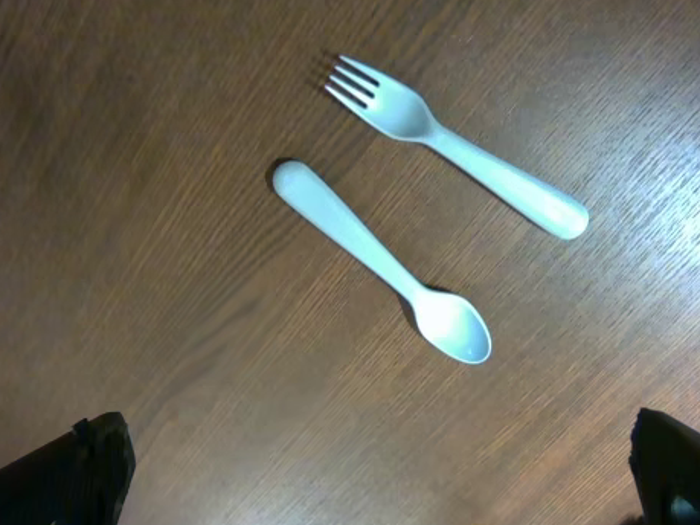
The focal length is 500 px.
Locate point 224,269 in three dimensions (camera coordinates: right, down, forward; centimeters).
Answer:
(-7.2, 0.4, 28.9)

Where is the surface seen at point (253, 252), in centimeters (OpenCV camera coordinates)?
(-5.4, -0.6, 28.5)

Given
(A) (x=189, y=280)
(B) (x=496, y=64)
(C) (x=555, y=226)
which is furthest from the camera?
(A) (x=189, y=280)

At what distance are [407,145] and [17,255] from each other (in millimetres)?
230

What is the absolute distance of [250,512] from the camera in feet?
1.154

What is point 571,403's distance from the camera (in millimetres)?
316

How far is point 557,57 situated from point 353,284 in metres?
0.163

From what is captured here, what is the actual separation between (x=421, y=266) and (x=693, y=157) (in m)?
0.160

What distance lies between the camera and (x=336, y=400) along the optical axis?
0.318 m

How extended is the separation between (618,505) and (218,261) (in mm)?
325

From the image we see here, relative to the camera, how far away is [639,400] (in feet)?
1.033

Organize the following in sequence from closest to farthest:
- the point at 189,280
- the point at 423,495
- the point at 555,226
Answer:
the point at 555,226, the point at 189,280, the point at 423,495

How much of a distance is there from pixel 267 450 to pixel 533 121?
10.33 inches

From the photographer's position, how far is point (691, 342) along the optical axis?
0.984 feet

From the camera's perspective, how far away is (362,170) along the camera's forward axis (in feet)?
0.876

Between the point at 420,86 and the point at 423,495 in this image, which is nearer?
the point at 420,86

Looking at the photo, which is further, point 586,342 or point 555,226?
point 586,342

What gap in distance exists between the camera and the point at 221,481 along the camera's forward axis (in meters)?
0.343

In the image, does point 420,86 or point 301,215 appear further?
point 301,215

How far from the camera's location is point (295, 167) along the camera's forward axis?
262 millimetres

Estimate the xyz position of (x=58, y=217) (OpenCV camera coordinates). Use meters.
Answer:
(-0.162, -0.025, 0.281)

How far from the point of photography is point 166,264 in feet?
0.948

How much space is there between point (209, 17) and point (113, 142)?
0.083m
